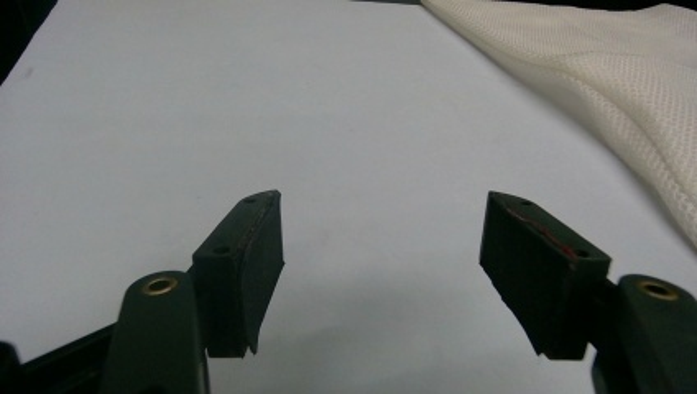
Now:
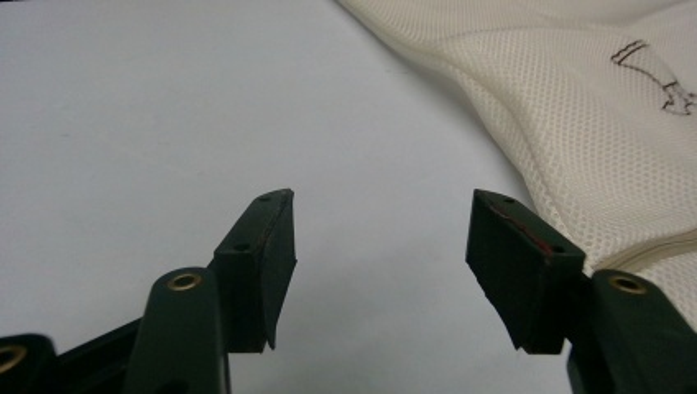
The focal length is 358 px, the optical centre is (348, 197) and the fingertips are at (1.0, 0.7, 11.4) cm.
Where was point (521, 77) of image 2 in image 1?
[646, 92]
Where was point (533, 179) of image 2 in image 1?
[668, 188]
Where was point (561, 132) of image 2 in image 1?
[691, 142]
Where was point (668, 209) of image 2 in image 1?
out of view
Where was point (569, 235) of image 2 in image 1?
out of view
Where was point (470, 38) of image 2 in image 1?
[592, 56]
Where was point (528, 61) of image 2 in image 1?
[651, 80]
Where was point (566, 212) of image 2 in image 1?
out of view
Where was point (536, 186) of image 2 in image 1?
[673, 194]
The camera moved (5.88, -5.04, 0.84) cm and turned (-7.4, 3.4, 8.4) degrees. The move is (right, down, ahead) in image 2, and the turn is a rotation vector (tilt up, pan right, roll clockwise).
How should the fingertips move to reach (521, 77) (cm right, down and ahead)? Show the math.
Match in image 1: (646, 92)
Lens distortion: small
With the camera's turn undone = (646, 92) rotated by (7.4, -3.4, -8.4) degrees = (605, 4)
Shift in x = 605 − 521 = 84 px
Pixels from centre = 605 − 348 = 257 px
Depth = (focal length × move right − pixels from centre × move ahead) / shift = (358 × 5.88 − 257 × 0.84) / 84 = (2105.04 − 215.88) / 84 = 1889.16 / 84 = 22.5 cm
Right of the camera = (x − centre x) × depth / focal length = (521 − 348) × 22.5 / 358 = 10.9 cm
Down from the camera = (y − centre y) × depth / focal length = (77 − 197) × 22.5 / 358 = -7.5 cm
Offset = (right, down, depth) − fingertips = (10.9, -7.5, 22.5) − (1.0, 0.7, 11.4) = (9.9, -8.2, 11.1) cm
Would the fingertips close on that exact spot? no
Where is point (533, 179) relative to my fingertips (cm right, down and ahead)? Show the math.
Match in image 1: (668, 188)
Lens distortion: small
With the camera's turn undone = (668, 188) rotated by (7.4, -3.4, -8.4) degrees = (630, 99)
Shift in x = 630 − 533 = 97 px
Pixels from centre = 630 − 348 = 282 px
Depth = (focal length × move right − pixels from centre × move ahead) / shift = (358 × 5.88 − 282 × 0.84) / 97 = (2105.04 − 236.88) / 97 = 1868.16 / 97 = 19.3 cm
Right of the camera = (x − centre x) × depth / focal length = (533 − 348) × 19.3 / 358 = 10.0 cm
Down from the camera = (y − centre y) × depth / focal length = (179 − 197) × 19.3 / 358 = -1.0 cm
Offset = (right, down, depth) − fingertips = (10.0, -1.0, 19.3) − (1.0, 0.7, 11.4) = (9.0, -1.7, 7.9) cm
Would the fingertips close on that exact spot? no
